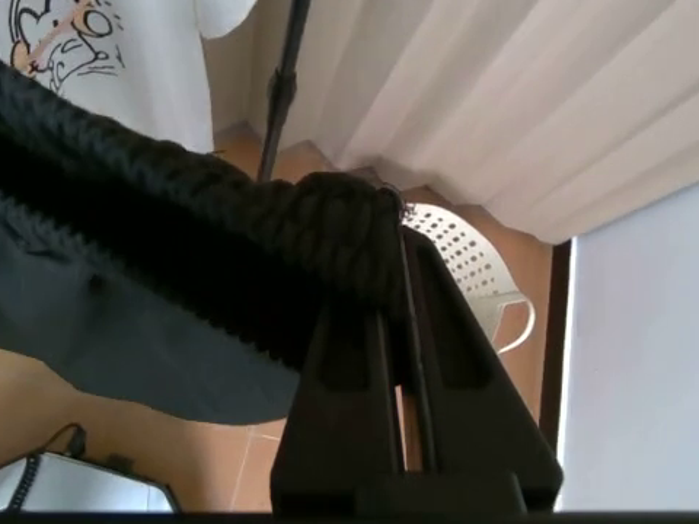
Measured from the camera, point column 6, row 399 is 110.1 centimetres away.
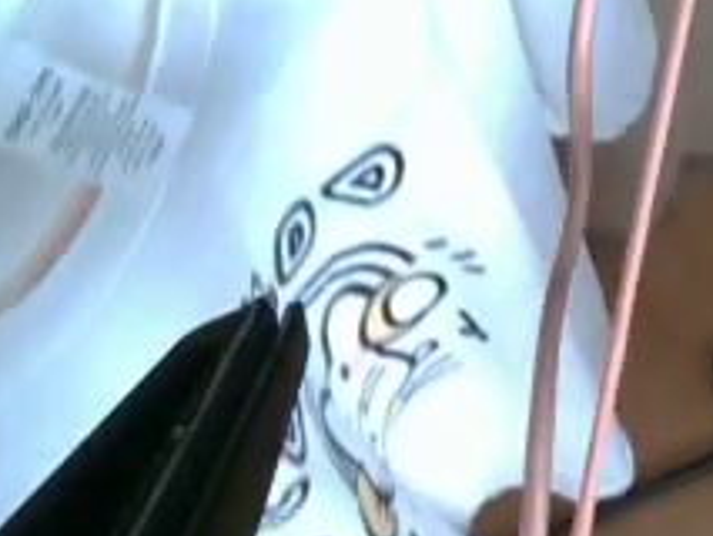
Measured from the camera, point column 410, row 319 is 57.8 centimetres away.
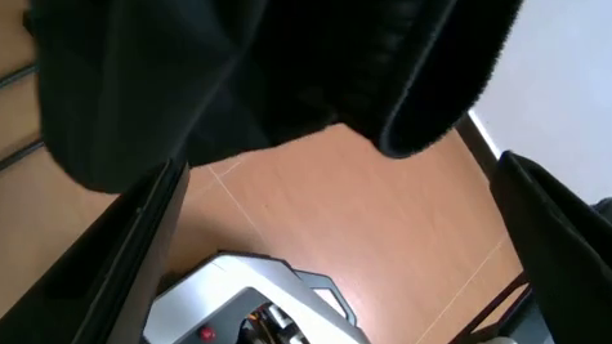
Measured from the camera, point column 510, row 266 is 158.3 centimetres away.
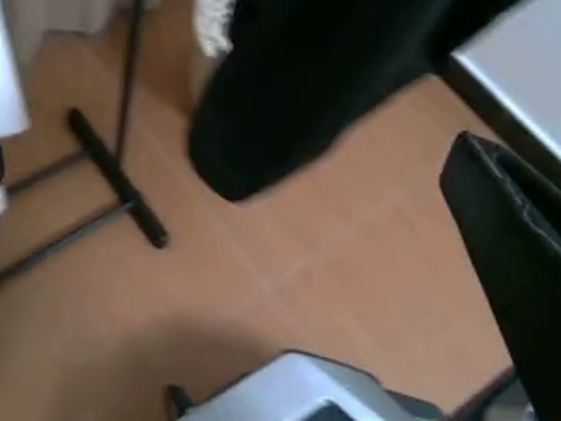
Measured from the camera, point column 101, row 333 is 123.6 centimetres away.
